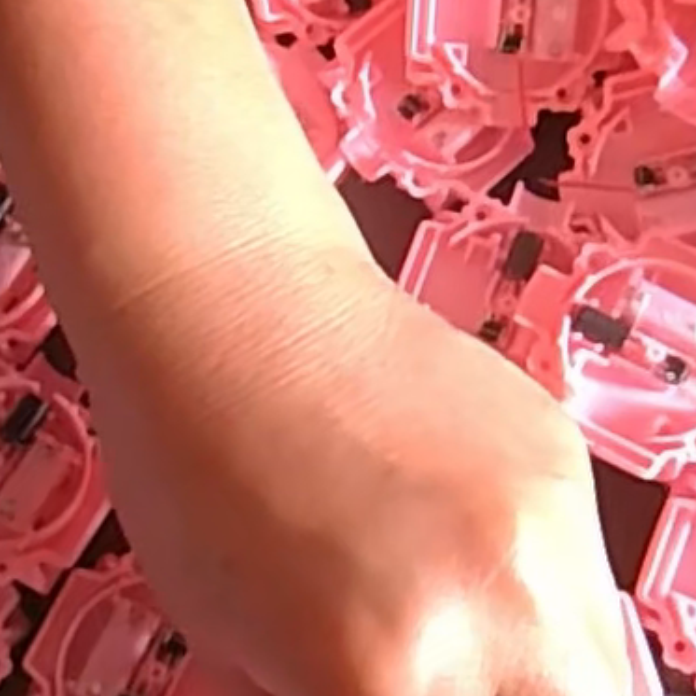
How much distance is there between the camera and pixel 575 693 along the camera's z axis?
0.188m

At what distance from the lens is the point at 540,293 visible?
26.7 cm

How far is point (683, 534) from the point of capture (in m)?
0.265

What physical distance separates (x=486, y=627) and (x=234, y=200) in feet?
0.279

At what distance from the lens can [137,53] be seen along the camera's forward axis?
20.3cm

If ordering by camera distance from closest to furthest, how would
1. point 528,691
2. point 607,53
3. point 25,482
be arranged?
point 528,691, point 25,482, point 607,53

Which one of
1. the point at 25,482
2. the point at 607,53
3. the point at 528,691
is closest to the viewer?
the point at 528,691

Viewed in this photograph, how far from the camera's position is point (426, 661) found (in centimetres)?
17.4

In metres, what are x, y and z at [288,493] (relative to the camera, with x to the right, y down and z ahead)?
(-0.010, 0.023, 0.184)

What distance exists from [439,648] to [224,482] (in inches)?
1.68

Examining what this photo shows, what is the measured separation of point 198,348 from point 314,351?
0.066ft

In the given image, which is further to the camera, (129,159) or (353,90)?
(353,90)

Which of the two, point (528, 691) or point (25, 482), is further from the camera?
point (25, 482)

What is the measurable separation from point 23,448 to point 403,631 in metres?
0.117

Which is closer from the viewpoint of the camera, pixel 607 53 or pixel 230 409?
pixel 230 409

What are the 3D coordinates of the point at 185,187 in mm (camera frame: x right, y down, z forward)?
(-29, -29, 202)

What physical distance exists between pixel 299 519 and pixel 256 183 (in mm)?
64

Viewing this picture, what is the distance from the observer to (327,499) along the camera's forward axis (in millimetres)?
183

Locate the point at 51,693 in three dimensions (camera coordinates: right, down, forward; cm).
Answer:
(-6.4, 7.4, 24.5)

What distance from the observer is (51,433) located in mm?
257

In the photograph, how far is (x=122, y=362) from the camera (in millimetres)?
204

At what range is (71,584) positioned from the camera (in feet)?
0.828

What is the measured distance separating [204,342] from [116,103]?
0.151 ft
